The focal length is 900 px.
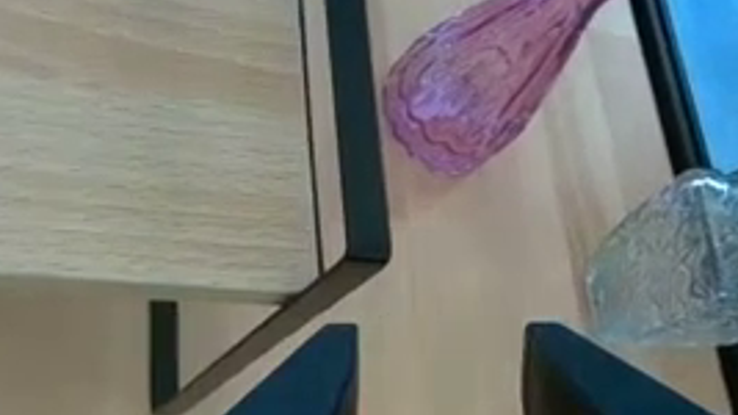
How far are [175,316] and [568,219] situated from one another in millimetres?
221

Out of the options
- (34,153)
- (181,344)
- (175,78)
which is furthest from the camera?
(181,344)

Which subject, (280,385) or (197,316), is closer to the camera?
(280,385)

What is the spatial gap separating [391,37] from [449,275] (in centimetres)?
12.9

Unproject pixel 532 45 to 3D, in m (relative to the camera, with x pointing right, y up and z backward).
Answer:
(0.070, 0.070, -0.387)

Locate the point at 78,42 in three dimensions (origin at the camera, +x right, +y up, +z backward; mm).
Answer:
(-69, 39, -210)

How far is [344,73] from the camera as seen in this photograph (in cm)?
20.5

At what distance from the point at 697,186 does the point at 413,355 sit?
0.145 meters

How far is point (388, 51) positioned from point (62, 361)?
227 millimetres

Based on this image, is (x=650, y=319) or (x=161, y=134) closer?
(x=161, y=134)

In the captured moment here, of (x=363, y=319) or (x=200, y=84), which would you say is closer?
(x=200, y=84)

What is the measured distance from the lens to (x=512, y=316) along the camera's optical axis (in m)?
0.431

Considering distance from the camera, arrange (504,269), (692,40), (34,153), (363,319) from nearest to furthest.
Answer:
(34,153) < (363,319) < (504,269) < (692,40)

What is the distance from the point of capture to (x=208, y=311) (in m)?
0.359

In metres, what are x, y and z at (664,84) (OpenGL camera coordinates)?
(0.182, 0.076, -0.553)

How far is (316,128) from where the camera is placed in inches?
8.97

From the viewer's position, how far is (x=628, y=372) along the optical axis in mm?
91

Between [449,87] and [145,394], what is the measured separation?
19.3 centimetres

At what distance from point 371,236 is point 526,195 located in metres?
0.287

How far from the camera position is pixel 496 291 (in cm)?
43.3

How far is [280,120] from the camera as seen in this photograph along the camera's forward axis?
22.8cm

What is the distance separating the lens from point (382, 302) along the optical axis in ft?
1.312

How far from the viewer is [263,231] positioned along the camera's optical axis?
21.3cm
